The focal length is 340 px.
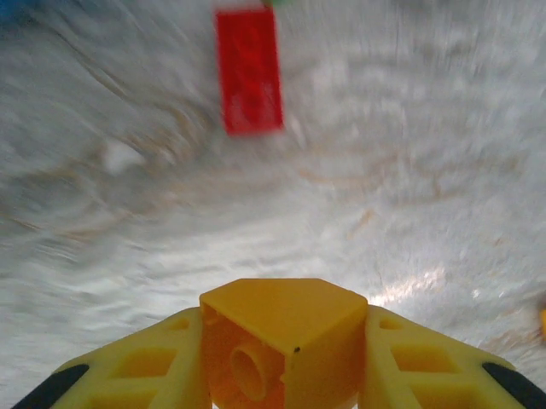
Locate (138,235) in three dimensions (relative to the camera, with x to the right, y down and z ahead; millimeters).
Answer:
(-83, 18, 199)

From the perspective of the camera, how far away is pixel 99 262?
0.199 m

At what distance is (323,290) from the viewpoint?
91 millimetres

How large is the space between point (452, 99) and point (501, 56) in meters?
0.041

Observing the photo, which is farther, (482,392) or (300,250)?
(300,250)

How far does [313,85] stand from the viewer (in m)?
0.200

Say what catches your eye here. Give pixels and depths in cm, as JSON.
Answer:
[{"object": "small yellow-orange plastic toy brick", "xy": [275, 318], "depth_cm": 7.7}]

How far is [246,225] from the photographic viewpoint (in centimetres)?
20.2

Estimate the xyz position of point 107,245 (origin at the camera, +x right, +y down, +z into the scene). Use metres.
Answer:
(-0.101, 0.024, 0.198)

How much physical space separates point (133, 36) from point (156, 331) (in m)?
0.181

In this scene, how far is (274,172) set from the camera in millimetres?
202

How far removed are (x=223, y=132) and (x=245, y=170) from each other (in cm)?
2.6

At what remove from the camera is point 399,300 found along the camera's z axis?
210mm

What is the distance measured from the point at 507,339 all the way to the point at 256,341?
0.213m

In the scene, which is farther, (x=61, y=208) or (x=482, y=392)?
(x=61, y=208)

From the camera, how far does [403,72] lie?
0.203 metres

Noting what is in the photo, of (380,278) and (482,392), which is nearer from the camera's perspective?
(482,392)

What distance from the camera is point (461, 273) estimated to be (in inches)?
8.32
